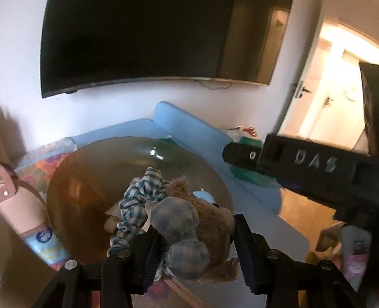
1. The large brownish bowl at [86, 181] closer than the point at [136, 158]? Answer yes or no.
yes
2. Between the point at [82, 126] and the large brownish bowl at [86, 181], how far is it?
approximately 24.9 centimeters
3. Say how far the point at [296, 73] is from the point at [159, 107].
approximately 134.5 centimeters
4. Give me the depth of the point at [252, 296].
approximately 19.8 centimeters
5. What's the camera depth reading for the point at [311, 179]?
approximately 7.0 centimeters
